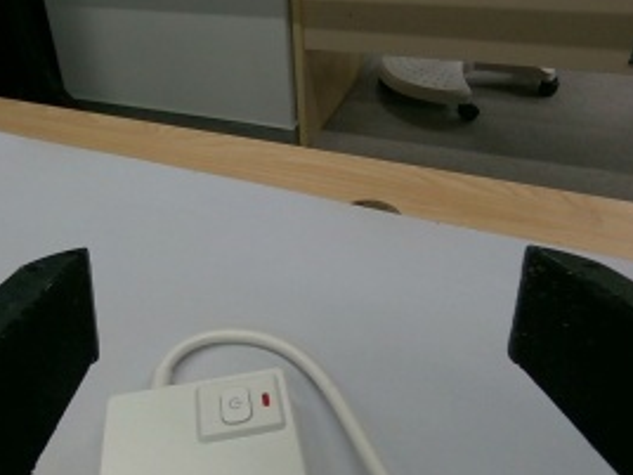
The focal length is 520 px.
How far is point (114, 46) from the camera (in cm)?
173.0
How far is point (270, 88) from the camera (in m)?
1.583
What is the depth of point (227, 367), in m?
0.281
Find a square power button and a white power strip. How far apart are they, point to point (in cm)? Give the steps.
Square power button: pixel (239, 402), depth ≈ 23.2 cm
White power strip: pixel (201, 464), depth ≈ 21.3 cm
Gap across the image ≈ 2.5 cm
Depth gap = 23.2 - 21.3 = 1.9 cm
Distance = √(gap across the image² + depth gap²) = √(2.5² + 1.9²) = 3.1 cm
